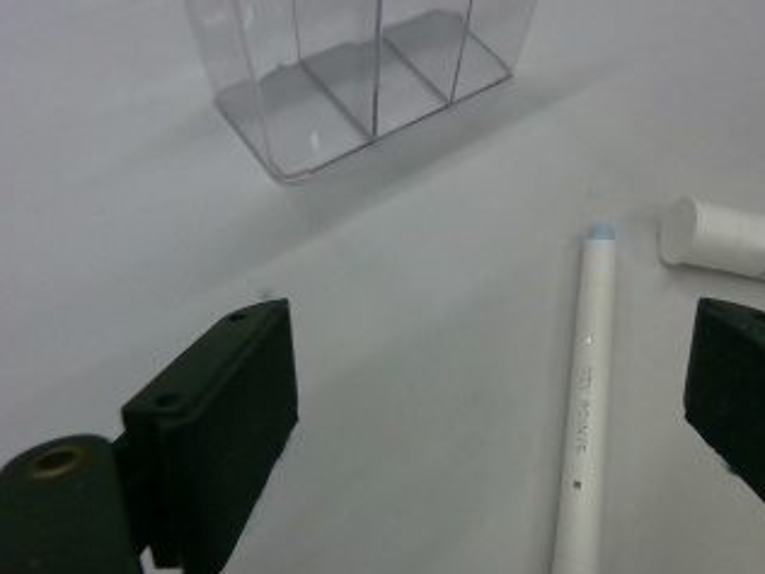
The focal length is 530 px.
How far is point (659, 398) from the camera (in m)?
0.183
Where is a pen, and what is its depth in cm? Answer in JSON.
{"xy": [584, 400], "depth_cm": 16.8}
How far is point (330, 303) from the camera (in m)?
0.183
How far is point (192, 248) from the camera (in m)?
0.185
